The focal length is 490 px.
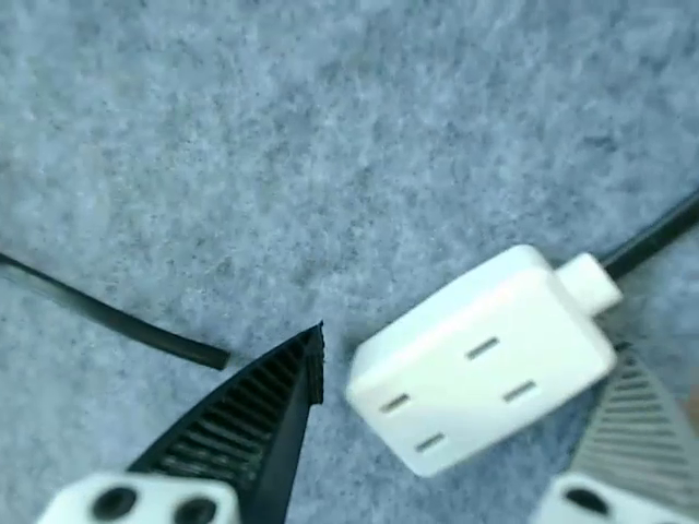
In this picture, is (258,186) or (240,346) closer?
(258,186)

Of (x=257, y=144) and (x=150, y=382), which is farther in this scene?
(x=150, y=382)

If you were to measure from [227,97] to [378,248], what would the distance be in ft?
0.15

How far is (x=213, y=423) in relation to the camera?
9.1 centimetres

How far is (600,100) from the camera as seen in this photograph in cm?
8.5

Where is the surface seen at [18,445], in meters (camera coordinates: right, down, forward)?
(-0.123, 0.068, 0.183)

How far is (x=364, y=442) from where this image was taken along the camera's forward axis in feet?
0.43

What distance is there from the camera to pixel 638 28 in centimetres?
7.9

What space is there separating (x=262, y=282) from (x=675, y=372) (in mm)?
92

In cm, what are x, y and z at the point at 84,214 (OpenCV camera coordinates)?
(-6.9, -1.3, 12.9)

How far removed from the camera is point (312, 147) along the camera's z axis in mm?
104

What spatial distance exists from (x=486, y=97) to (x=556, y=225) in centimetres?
2.8

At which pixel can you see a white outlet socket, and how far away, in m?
(481, 360), 0.096 m

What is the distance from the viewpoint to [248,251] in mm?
118

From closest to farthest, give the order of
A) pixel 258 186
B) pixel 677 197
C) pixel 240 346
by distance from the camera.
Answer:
1. pixel 677 197
2. pixel 258 186
3. pixel 240 346

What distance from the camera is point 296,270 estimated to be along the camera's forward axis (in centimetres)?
11.7

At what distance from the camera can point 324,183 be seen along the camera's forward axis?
106 mm
